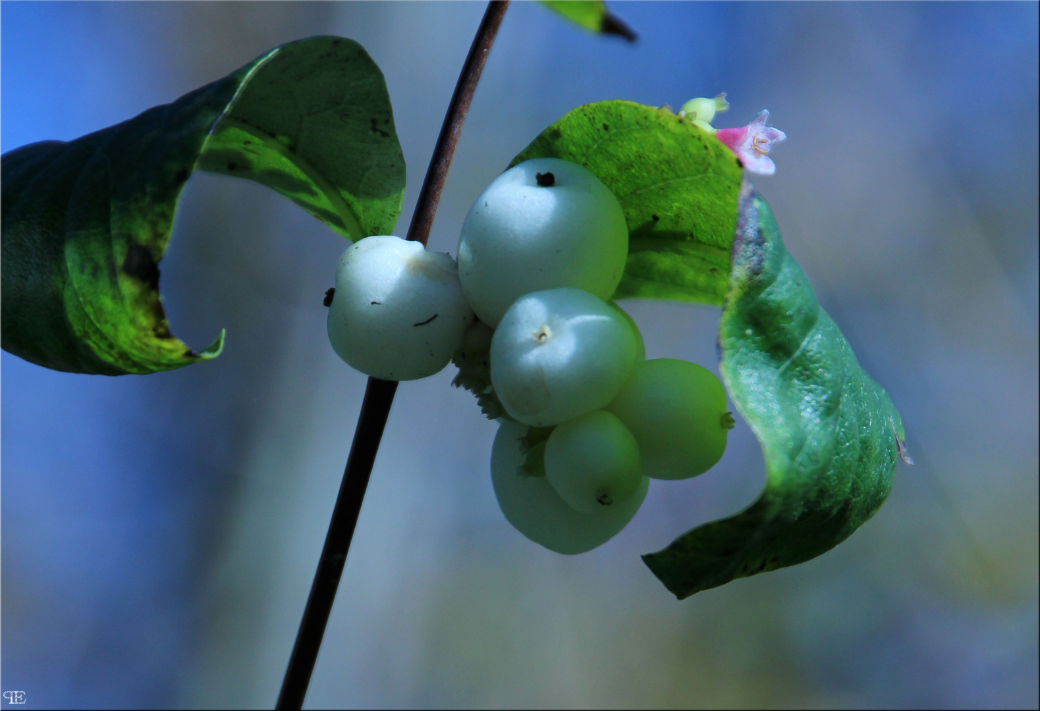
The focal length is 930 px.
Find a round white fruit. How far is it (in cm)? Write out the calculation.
Pixel: (540, 237)
Endpoints: (459, 270), (619, 204)
Size in the image = √((619 − 459)² + (270 − 204)²) = 173 px
True size ≈ 1.2 cm
Depth = focal length × true size ÷ size in the image = 930 × 1.2 ÷ 173 = 6.5 cm
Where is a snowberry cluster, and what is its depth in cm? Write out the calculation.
Pixel: (538, 351)
Endpoints: (397, 239), (653, 476)
Size in the image = √((653 − 397)² + (476 − 239)²) = 349 px
True size ≈ 2.3 cm
Depth = focal length × true size ÷ size in the image = 930 × 2.3 ÷ 349 = 6.1 cm
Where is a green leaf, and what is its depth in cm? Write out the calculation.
Pixel: (790, 421)
Endpoints: (749, 184), (777, 567)
Size in the image = √((777 − 749)² + (567 − 184)²) = 384 px
True size ≈ 2.4 cm
Depth = focal length × true size ÷ size in the image = 930 × 2.4 ÷ 384 = 5.8 cm
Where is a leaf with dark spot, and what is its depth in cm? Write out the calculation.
Pixel: (656, 195)
Endpoints: (592, 105), (725, 292)
Size in the image = √((725 − 592)² + (292 − 105)²) = 229 px
True size ≈ 1.7 cm
Depth = focal length × true size ÷ size in the image = 930 × 1.7 ÷ 229 = 6.9 cm
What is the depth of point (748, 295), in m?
0.06
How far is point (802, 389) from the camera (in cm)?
5.9
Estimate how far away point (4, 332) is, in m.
0.07
